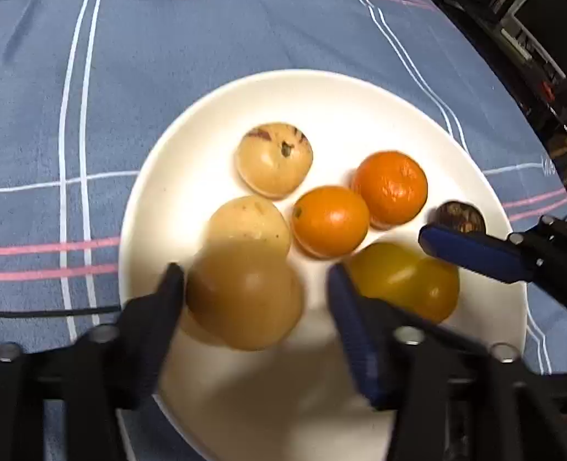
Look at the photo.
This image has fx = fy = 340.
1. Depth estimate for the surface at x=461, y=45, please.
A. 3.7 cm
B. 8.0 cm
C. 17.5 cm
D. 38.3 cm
D
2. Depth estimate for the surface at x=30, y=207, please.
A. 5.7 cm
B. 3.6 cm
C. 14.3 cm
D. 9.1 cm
C
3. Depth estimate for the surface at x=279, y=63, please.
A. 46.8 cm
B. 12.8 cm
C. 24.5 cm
C
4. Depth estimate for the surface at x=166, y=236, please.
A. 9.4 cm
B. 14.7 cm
B
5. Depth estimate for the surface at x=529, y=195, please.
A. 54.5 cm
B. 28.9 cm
B
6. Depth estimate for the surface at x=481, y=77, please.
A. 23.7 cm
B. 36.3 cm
B
